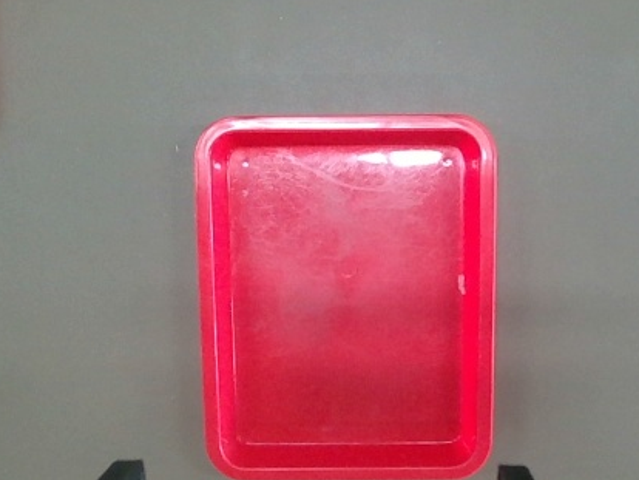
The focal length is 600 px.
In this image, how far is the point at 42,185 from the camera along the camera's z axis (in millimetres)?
579

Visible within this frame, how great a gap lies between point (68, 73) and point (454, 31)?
355mm

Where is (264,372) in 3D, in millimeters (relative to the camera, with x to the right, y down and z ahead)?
(-51, 127, 574)

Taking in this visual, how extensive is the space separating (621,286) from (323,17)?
372 mm

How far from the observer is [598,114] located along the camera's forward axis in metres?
0.533

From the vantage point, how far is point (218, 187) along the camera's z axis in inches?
21.65

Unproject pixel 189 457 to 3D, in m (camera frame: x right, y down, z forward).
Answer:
(-0.127, 0.213, 0.587)

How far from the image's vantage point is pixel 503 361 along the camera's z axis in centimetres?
55.6

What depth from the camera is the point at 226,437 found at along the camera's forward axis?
56.2 centimetres

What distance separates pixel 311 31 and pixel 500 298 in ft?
0.992

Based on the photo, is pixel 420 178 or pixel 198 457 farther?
pixel 198 457

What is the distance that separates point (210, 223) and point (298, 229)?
8.0 centimetres

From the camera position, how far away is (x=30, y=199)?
581mm

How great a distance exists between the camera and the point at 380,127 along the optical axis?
0.526 metres

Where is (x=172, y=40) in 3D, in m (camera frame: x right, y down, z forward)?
(-0.133, -0.181, 0.560)

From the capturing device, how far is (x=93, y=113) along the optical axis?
570mm

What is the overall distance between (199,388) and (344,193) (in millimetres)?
233

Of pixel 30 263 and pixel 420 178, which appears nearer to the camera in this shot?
pixel 420 178

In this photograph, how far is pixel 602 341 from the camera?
1.793 feet

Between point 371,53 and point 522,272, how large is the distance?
0.807 ft
